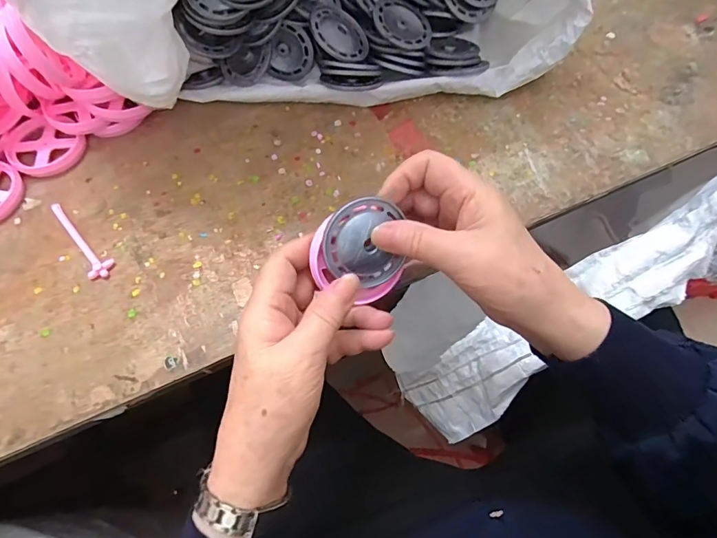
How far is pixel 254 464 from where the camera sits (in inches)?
8.41

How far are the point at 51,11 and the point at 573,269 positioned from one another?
425 millimetres

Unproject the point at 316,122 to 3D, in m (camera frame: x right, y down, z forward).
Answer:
(-0.040, -0.140, 0.405)

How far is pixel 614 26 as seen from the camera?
0.467m

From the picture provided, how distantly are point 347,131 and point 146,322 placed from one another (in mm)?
241

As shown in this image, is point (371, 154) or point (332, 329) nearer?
point (332, 329)

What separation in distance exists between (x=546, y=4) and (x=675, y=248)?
25.1 centimetres

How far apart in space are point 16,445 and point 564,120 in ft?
1.698

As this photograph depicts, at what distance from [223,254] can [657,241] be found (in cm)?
35.4

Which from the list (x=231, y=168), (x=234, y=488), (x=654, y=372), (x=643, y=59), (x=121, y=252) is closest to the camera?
(x=234, y=488)

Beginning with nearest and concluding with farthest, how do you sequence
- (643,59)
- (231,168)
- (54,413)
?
(54,413), (231,168), (643,59)

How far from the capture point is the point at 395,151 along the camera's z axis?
39.4cm

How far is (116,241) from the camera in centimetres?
34.9

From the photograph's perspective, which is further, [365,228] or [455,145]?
[455,145]

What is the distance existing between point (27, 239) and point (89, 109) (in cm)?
12.4

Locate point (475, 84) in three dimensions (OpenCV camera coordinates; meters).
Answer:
(0.108, -0.170, 0.390)

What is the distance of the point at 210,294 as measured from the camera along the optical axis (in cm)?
33.0

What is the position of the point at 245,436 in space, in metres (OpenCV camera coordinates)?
(-0.058, 0.085, 0.215)

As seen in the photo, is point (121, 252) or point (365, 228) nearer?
point (365, 228)

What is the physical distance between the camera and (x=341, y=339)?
273 millimetres

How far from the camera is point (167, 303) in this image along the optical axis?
32.6 centimetres

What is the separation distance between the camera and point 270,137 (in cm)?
39.7

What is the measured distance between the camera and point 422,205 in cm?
27.6
